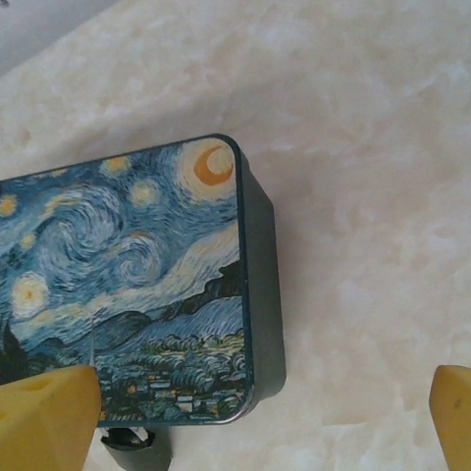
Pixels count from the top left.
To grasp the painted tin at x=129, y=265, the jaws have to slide left.
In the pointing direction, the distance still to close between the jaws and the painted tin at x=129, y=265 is 0.087 m.
